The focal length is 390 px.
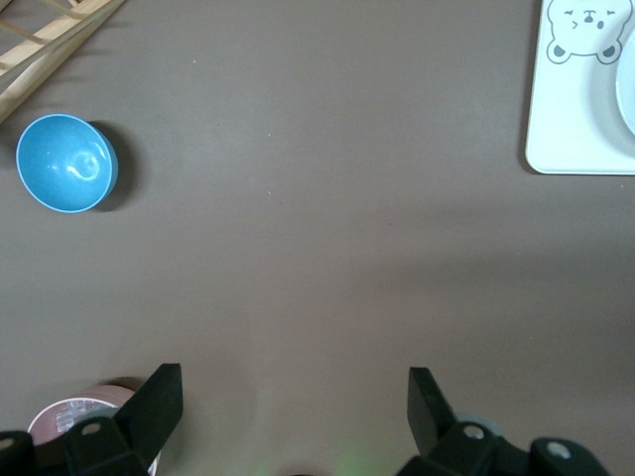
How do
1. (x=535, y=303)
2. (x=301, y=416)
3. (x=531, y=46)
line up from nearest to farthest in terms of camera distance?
(x=531, y=46) < (x=535, y=303) < (x=301, y=416)

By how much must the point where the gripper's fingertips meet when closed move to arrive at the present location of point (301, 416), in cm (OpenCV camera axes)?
(-2.3, 23.3, 48.7)

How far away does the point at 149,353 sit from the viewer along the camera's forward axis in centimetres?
63.5

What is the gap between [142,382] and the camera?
644mm

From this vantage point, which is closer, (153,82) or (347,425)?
(153,82)

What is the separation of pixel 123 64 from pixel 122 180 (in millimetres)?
168

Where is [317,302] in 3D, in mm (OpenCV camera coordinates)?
(-4, 97, 615)

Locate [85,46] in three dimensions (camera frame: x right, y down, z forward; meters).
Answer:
(-0.339, -0.283, 0.550)

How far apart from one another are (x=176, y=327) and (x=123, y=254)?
144mm

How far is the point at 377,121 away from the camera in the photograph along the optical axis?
1.849 feet

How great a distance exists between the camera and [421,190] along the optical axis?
581mm

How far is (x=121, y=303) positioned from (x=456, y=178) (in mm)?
565

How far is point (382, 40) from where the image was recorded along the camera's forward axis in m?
0.543

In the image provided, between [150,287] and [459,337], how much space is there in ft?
1.660

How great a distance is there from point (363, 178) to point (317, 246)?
4.89 inches

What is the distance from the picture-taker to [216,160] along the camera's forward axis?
1.892 feet

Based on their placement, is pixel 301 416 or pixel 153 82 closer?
pixel 153 82

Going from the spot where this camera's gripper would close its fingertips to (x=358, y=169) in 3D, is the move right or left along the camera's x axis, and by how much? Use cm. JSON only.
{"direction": "right", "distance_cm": 6.7}

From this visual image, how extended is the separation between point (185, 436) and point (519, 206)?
0.670m

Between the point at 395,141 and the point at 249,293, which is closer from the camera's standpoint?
the point at 395,141

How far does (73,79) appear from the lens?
1.833 feet

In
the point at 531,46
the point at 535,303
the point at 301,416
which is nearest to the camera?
the point at 531,46

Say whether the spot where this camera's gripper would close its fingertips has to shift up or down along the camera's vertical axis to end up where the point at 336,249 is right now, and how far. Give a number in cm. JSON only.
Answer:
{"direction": "up", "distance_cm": 5.1}

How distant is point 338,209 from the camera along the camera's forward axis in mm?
588

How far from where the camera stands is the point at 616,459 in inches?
25.83

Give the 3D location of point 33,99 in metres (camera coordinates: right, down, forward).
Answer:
(-0.426, -0.211, 0.565)

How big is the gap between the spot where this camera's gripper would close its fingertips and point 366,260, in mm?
446
